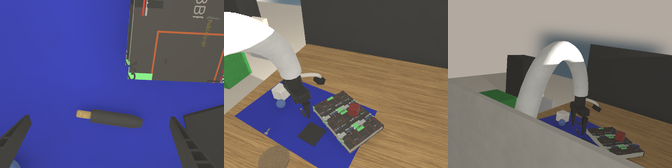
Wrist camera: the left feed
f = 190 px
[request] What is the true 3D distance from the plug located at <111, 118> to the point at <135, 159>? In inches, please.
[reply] Straight line: 2 inches.
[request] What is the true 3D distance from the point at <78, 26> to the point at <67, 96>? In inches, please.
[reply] Straight line: 2 inches.
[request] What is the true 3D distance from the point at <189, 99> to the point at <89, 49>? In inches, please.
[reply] Straight line: 3 inches.
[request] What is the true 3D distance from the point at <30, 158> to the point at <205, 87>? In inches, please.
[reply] Straight line: 6 inches.
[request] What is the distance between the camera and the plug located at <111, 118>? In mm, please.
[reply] It's about 136 millimeters away.
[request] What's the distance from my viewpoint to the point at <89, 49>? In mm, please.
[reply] 123 millimeters, roughly.
